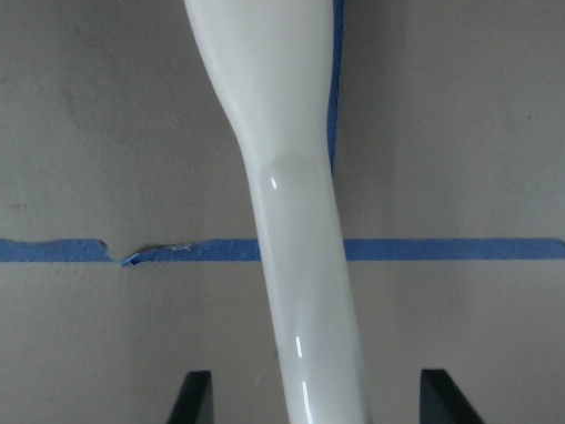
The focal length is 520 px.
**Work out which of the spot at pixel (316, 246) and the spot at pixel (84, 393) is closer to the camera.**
spot at pixel (316, 246)

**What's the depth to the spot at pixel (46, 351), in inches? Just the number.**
8.6

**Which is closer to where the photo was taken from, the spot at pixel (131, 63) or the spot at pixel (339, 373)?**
spot at pixel (339, 373)

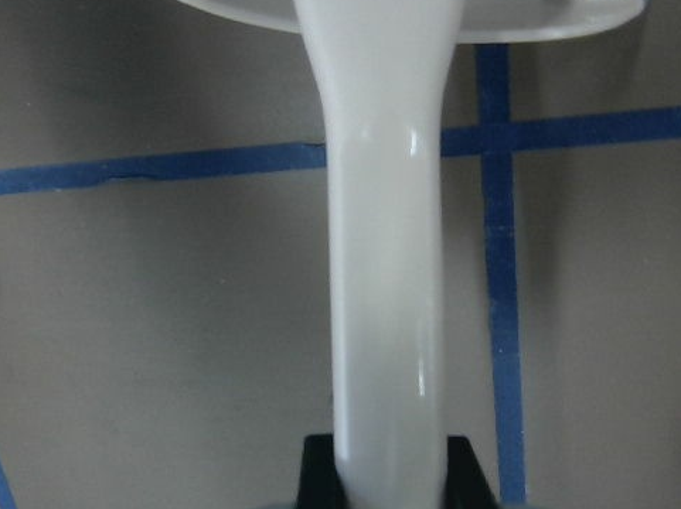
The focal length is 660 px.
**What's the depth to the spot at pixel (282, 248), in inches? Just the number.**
9.5

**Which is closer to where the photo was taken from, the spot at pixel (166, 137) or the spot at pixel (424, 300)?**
spot at pixel (424, 300)

